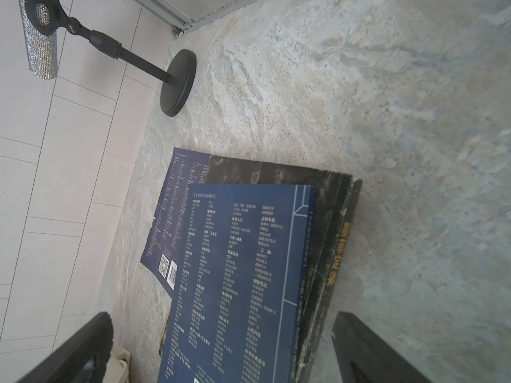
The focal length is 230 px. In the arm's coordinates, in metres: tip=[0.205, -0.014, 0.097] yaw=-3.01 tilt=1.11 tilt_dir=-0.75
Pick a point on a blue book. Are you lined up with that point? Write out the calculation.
Blue book: pixel (243, 251)
Spot straight below the gripper: (314, 303)
Offset right in the image ≈ -0.047 m
Offset up in the image ≈ 0.027 m
Image right, in the arm's axes = (cos(yaw), sin(yaw)) = (cos(-3.01), sin(-3.01)) = (-0.991, -0.131)
Image up, in the arm's axes = (-sin(yaw), cos(yaw)) = (0.131, -0.991)
Move = offset right × image right + offset up × image up = -0.047 × (-0.991, -0.131) + 0.027 × (0.131, -0.991) = (0.050, -0.021) m
Target = tip + move = (0.205, -0.014) + (0.050, -0.021) = (0.255, -0.035) m
Distance to move = √(0.050² + (-0.021)²) = 0.054 m
Lined up (within 0.02 m)? 0.054 ≥ 0.02, so no
